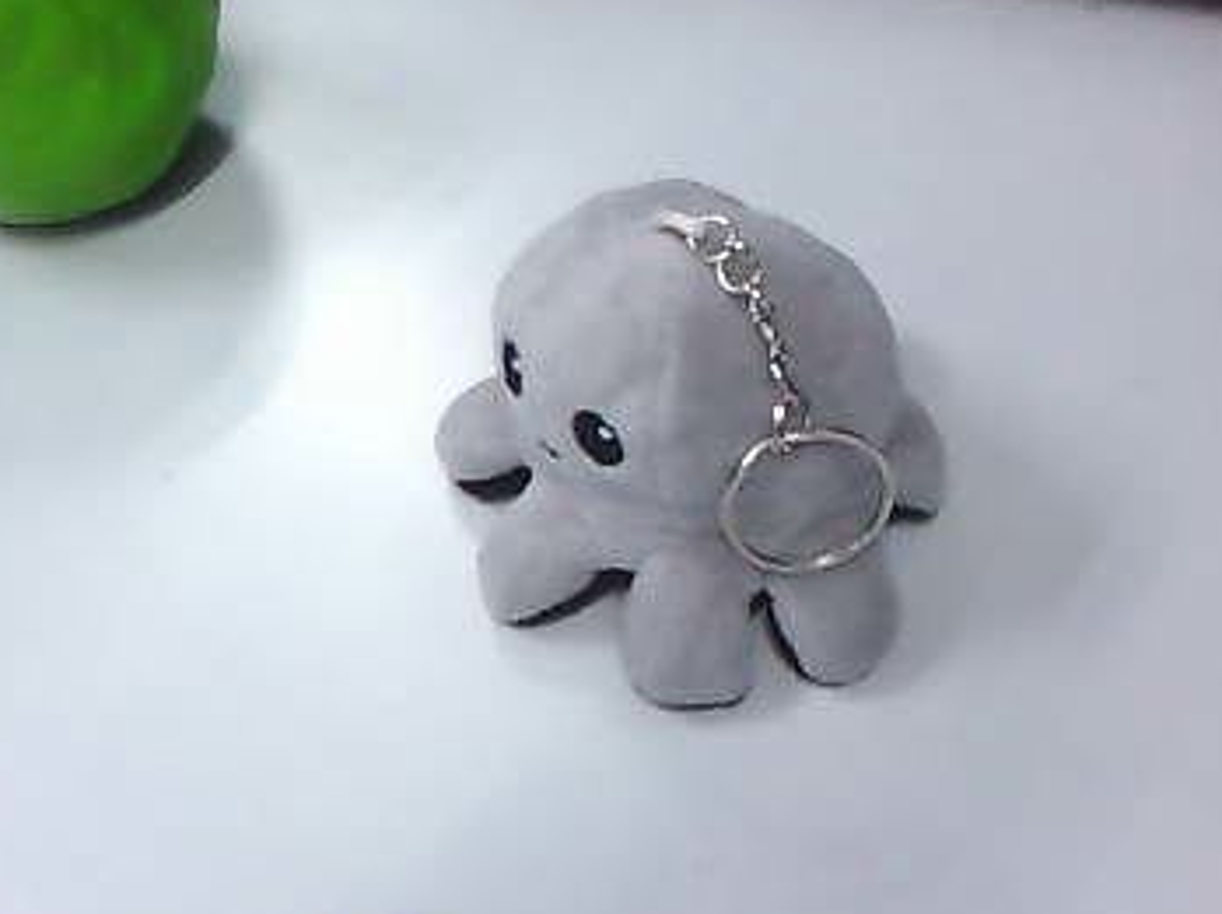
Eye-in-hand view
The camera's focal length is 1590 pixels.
Query: After a 90-degree clockwise rotation of the image, is the green apple positioned below or above the octopus?
Result: Above.
Query: Assuming x increases rightward, does the green apple have a larger x-coordinate than the image's centre pixel?
Result: No.
